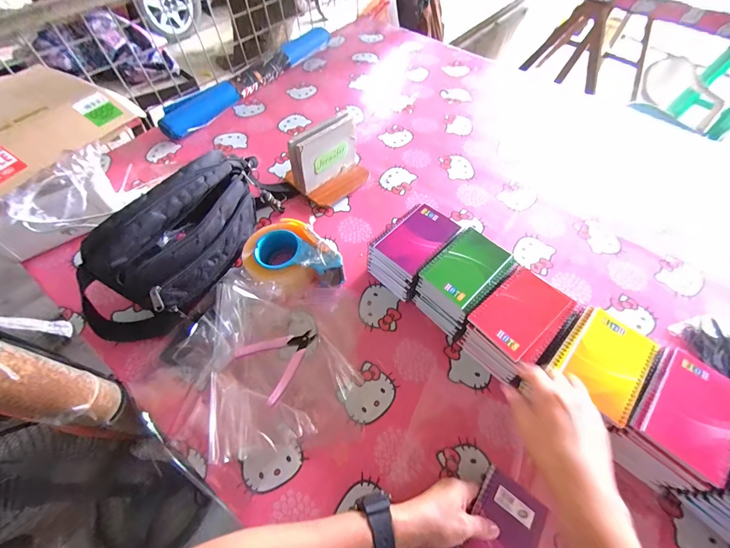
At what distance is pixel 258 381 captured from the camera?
481mm

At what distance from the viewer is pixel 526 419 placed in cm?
31.6

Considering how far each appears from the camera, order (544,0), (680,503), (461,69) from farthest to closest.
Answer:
(544,0)
(461,69)
(680,503)

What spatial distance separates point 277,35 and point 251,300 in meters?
0.906

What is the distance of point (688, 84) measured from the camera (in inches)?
67.12

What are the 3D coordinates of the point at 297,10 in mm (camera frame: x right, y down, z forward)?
(-205, -803, 976)

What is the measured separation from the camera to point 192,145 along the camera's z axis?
76.7 cm

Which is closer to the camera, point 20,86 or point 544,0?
point 20,86

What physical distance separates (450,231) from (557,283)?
22.9 centimetres

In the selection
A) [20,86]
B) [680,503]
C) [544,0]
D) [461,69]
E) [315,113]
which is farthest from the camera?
[544,0]

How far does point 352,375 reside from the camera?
48.9cm

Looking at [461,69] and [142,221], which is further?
[461,69]

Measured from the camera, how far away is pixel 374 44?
1.023 metres

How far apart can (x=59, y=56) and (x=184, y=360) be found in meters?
0.933

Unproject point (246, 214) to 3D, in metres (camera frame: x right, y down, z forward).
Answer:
(-0.199, -0.099, 0.537)

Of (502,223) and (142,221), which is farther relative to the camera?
(502,223)

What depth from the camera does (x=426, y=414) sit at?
1.500 ft

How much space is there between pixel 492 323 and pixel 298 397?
0.297m

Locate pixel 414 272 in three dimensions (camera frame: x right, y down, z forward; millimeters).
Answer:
(75, -2, 481)

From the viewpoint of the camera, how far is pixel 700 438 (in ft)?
1.174

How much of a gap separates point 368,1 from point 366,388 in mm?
1286

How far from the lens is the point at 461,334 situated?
493 mm

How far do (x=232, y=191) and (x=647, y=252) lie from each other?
0.757 m
